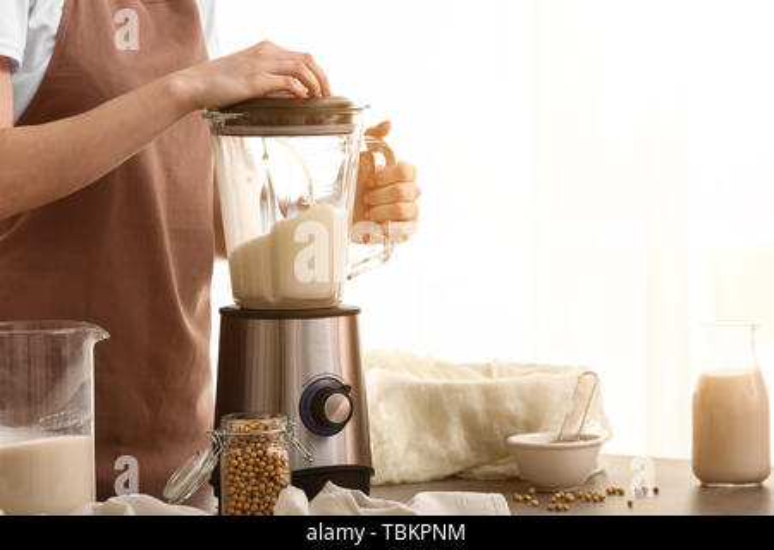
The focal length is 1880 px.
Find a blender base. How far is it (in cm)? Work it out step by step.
Pixel: (301, 387)
Edges: (251, 310), (368, 492)
Span in the image = √((368 − 251)² + (492 − 310)²) = 216 px
Physical span ≈ 21.5 cm
Distance from the camera = focal length × physical span ÷ span in the image = 1880 × 21.5 ÷ 216 = 187.1 cm
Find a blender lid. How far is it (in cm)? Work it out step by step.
Pixel: (286, 117)
Edges: (205, 117), (367, 107)
Span in the image = √((367 − 205)² + (117 − 107)²) = 162 px
Physical span ≈ 16.3 cm
Distance from the camera = focal length × physical span ÷ span in the image = 1880 × 16.3 ÷ 162 = 189.2 cm
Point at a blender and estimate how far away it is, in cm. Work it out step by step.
Pixel: (294, 277)
Edges: (284, 95), (312, 494)
Span in the image = √((312 − 284)² + (494 − 95)²) = 400 px
Physical span ≈ 40.4 cm
Distance from the camera = focal length × physical span ÷ span in the image = 1880 × 40.4 ÷ 400 = 189.9 cm
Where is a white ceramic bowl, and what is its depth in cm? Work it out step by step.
Pixel: (556, 459)
Edges: (513, 454), (597, 463)
Span in the image = √((597 − 513)² + (463 − 454)²) = 84 px
Physical span ≈ 8.9 cm
Distance from the camera = focal length × physical span ÷ span in the image = 1880 × 8.9 ÷ 84 = 199.2 cm
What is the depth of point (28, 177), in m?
1.916
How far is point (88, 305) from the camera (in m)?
2.125
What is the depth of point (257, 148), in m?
1.953
